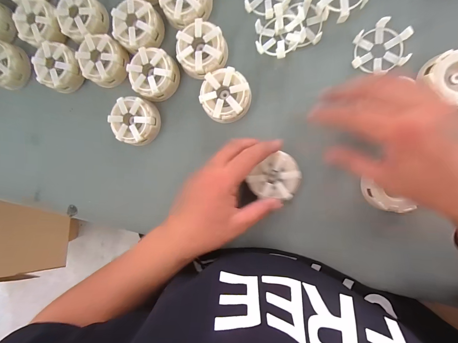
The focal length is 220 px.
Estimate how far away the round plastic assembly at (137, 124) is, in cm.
29.1
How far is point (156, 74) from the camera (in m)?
0.27
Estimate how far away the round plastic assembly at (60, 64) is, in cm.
29.2
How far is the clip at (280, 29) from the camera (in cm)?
25.8
